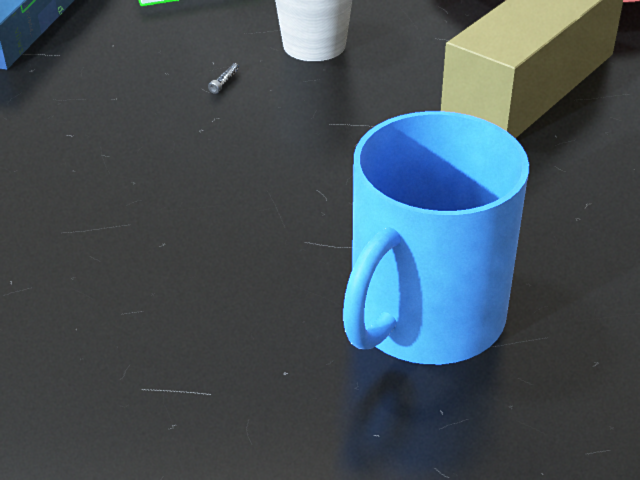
### Please tell me the depth of the spot at pixel (569,6) as seen from the camera. Report lengths in cm.
71

### Compare the bolt located at (222,79) with the spot at pixel (226,326): which one is closer to the camera?
spot at pixel (226,326)

### Please report the distance between the lens and the spot at pixel (532,163). Report lengths in cm.
68

### How far from the camera would you say the spot at pixel (401,189) is (cm)?
57

